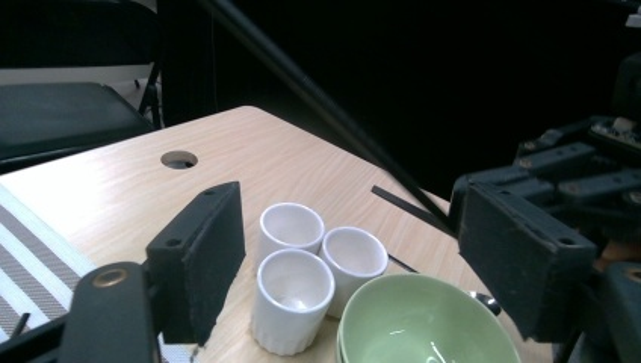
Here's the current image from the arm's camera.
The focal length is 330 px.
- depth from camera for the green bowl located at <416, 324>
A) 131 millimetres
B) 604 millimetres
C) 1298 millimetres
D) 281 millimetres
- D
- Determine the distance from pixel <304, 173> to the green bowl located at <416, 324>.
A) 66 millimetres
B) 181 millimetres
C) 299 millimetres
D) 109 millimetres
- C
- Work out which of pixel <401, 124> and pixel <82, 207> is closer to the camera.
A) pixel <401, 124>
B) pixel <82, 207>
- B
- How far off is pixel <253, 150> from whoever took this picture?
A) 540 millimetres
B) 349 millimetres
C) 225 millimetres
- A
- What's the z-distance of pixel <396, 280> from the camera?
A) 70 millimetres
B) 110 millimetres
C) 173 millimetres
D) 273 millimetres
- D
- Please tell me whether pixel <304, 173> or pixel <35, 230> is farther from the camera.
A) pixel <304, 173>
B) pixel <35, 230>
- A
